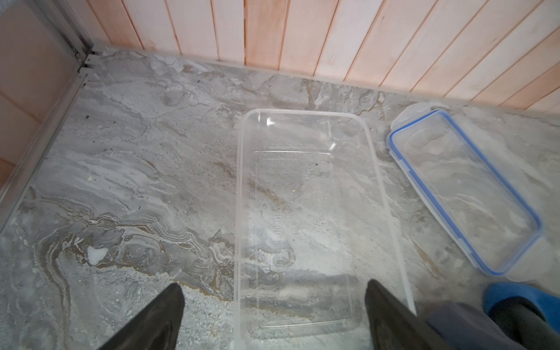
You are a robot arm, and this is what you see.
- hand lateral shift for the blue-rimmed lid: right by 319 mm
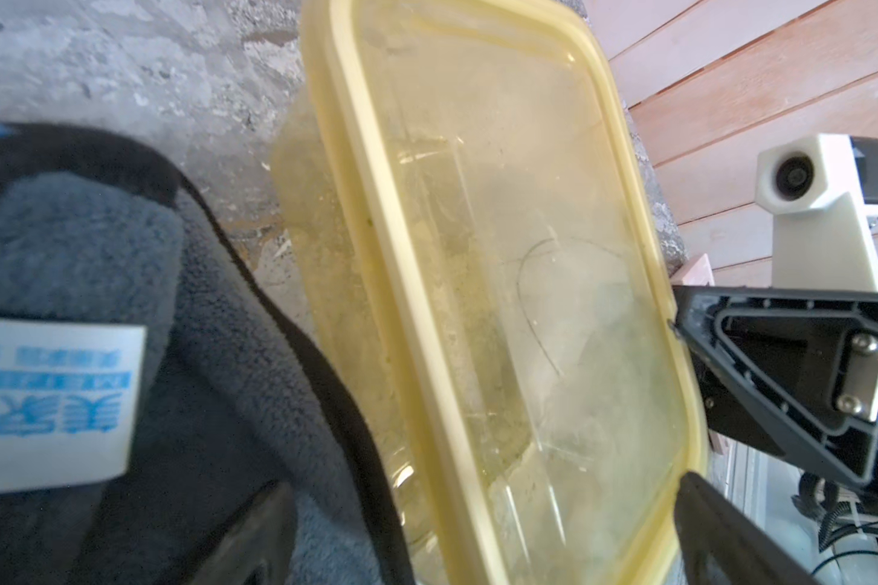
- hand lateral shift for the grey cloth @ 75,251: left by 70 mm
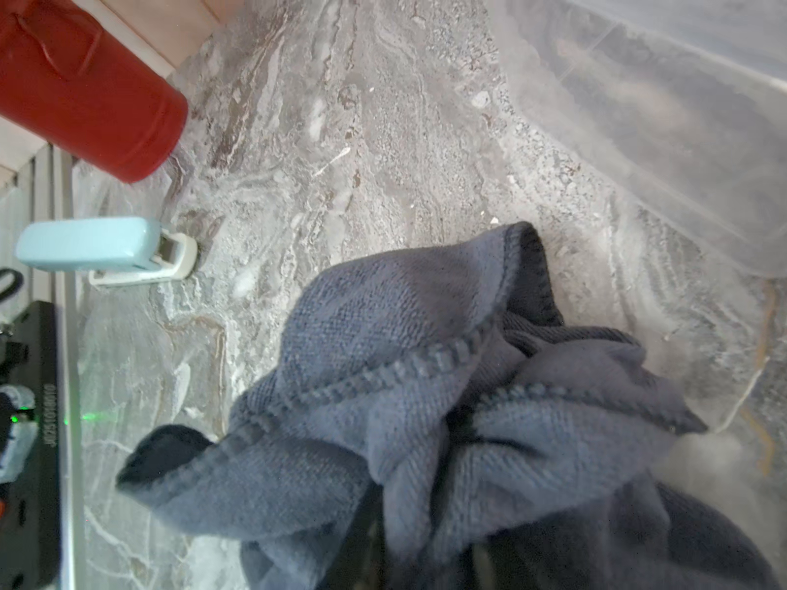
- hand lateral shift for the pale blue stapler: left by 183 mm
